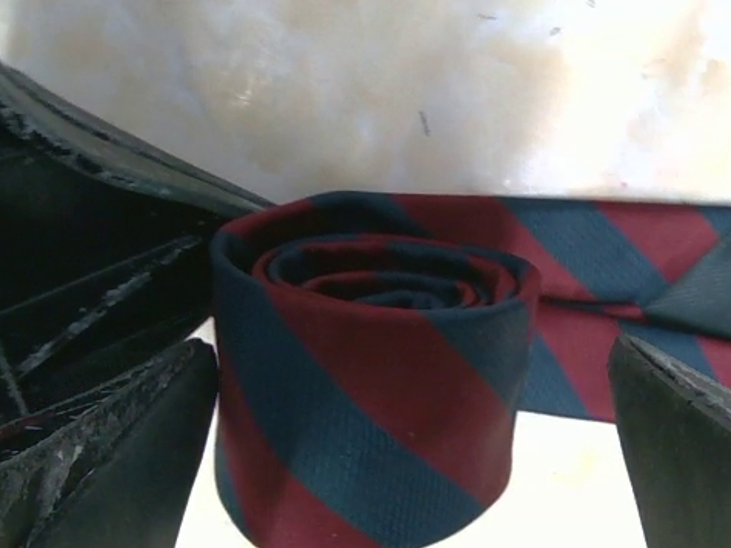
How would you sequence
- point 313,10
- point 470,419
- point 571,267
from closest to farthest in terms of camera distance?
point 470,419
point 313,10
point 571,267

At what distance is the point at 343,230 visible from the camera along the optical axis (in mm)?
179

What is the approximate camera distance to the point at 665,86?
183 mm

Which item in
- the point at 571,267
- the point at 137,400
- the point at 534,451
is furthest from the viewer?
the point at 534,451

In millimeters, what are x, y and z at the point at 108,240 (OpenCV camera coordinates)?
(-50, -7, 136)

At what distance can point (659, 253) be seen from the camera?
19.5 centimetres

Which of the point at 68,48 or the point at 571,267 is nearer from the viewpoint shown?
the point at 68,48

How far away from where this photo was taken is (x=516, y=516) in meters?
0.226

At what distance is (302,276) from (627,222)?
10.1 centimetres

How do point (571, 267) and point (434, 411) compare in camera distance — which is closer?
point (434, 411)

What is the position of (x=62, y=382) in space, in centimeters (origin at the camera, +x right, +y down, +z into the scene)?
(-6.0, 2.2, 13.9)

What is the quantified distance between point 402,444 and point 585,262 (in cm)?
9.4

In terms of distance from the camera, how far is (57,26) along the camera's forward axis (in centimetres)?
17.3

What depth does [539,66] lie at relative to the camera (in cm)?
18.0

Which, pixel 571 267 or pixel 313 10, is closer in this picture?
pixel 313 10

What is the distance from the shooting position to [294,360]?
12.5 cm

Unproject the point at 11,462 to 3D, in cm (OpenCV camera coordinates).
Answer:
(-4.2, 2.3, 8.4)

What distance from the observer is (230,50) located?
176mm

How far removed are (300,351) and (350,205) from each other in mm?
66

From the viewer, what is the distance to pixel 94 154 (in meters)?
0.117

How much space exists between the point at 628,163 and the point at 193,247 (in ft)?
0.409

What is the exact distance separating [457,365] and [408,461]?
21mm

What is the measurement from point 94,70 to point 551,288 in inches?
5.47
